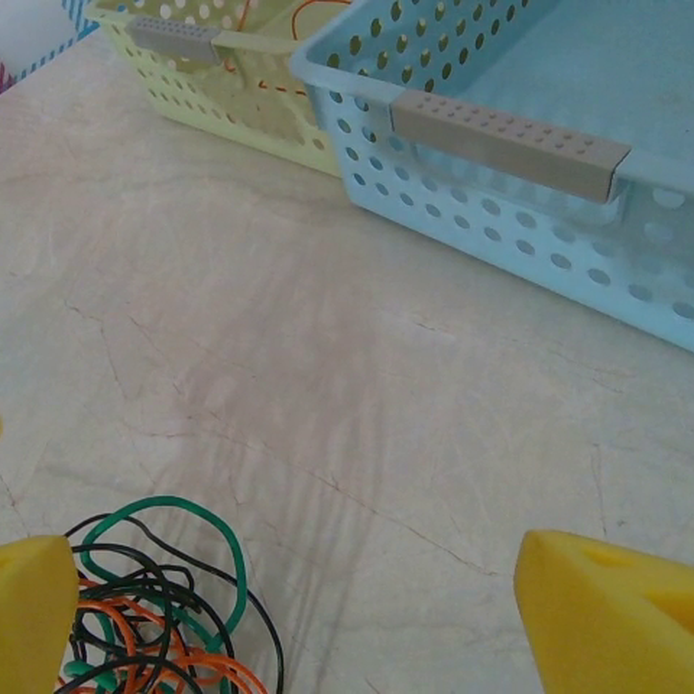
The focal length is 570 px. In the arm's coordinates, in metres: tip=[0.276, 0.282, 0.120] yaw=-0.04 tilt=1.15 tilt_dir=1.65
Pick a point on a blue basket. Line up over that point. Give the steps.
Blue basket: at (567, 140)
Spot straight below the gripper: (384, 672)
Offset right in the image ≈ 0.079 m
Offset up in the image ≈ 0.119 m
Image right, in the arm's axes = (cos(yaw), sin(yaw)) = (cos(-0.04), sin(-0.04)) = (0.999, -0.040)
Image up, in the arm's axes = (-sin(yaw), cos(yaw)) = (0.040, 0.999)
Move = offset right × image right + offset up × image up = 0.079 × (0.999, -0.040) + 0.119 × (0.040, 0.999) = (0.084, 0.116) m
New position = tip + move = (0.276, 0.282) + (0.084, 0.116) = (0.360, 0.398) m
Distance to move = √(0.084² + 0.116²) = 0.143 m
Lined up to begin with (within 0.02 m)? 0.143 ≥ 0.02, so no
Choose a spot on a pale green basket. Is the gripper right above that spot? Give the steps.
Pale green basket: at (245, 100)
Spot straight below the gripper: (384, 672)
Offset right in the image ≈ -0.041 m
Offset up in the image ≈ 0.272 m
Image right, in the arm's axes = (cos(yaw), sin(yaw)) = (cos(-0.04), sin(-0.04)) = (0.999, -0.040)
Image up, in the arm's axes = (-sin(yaw), cos(yaw)) = (0.040, 0.999)
Move = offset right × image right + offset up × image up = -0.041 × (0.999, -0.040) + 0.272 × (0.040, 0.999) = (-0.030, 0.273) m
New position = tip + move = (0.276, 0.282) + (-0.030, 0.273) = (0.246, 0.555) m
Distance to move = √((-0.030)² + 0.273²) = 0.275 m
Lined up (within 0.02 m)? 0.275 ≥ 0.02, so no
